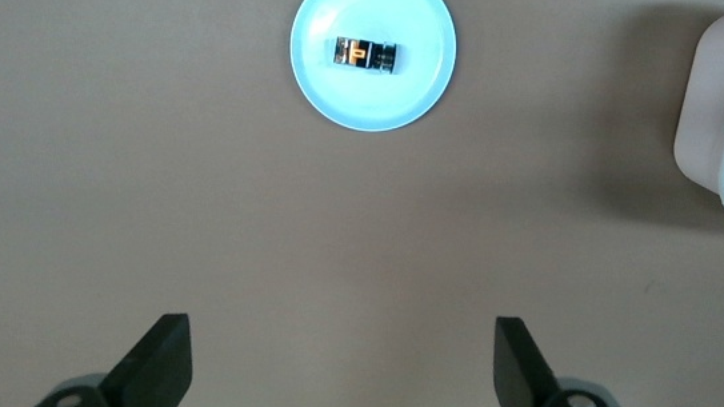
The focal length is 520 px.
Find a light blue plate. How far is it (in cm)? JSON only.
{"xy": [378, 3], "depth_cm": 58.1}
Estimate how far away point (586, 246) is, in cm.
63.1
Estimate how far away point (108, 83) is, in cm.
60.9
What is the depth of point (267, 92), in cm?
60.8
